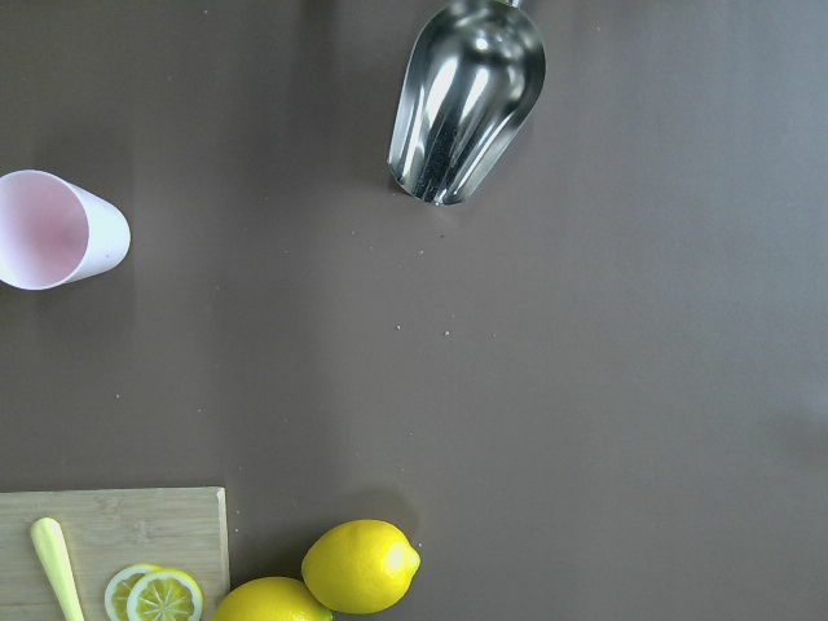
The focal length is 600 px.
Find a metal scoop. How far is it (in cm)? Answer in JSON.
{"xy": [475, 71], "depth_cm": 43.5}
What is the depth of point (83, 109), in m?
0.456
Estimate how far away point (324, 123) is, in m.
0.462
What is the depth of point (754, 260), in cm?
48.2
